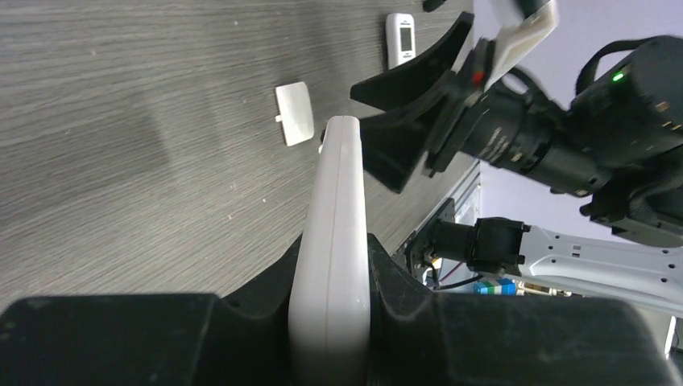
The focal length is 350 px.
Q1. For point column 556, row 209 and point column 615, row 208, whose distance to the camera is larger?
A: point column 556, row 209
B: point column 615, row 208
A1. A

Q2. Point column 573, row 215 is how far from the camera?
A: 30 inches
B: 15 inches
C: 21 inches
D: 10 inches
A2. A

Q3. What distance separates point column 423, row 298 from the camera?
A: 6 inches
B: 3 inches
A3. B

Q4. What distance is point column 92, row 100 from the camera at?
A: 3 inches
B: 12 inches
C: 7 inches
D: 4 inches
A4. C

